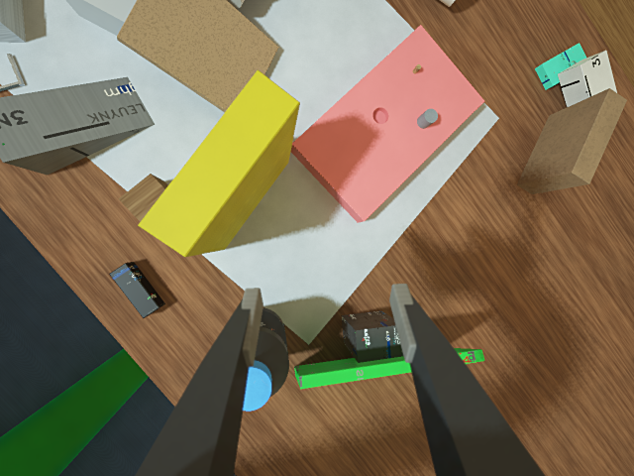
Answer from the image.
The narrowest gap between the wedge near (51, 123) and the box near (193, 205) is 10.4 cm.
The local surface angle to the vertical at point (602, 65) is 80°.
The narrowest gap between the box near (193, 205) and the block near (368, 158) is 1.1 cm.
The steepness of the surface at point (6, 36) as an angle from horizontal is 90°.
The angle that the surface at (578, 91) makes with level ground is 90°.
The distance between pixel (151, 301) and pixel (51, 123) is 18.8 cm.
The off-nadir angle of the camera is 8°.
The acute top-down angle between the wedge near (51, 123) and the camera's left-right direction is 29°.
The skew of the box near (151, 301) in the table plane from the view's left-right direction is 55°.
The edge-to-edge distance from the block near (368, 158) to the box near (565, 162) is 9.8 cm.
